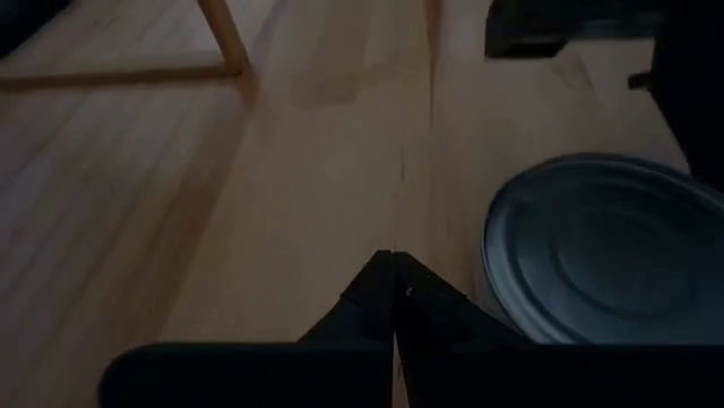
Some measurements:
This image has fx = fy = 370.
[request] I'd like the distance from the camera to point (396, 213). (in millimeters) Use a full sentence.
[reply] The distance from the camera to point (396, 213) is 174 millimeters.
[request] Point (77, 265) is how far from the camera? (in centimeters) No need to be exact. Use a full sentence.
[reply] The distance between the lens and point (77, 265) is 18 centimeters.
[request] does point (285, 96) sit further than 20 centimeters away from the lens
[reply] yes
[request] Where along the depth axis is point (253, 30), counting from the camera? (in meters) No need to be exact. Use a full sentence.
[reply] The estimated depth of point (253, 30) from the camera is 0.30 meters.
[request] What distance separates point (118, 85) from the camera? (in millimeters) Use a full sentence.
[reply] The estimated depth of point (118, 85) from the camera is 280 millimeters.
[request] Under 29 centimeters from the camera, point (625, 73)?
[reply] yes
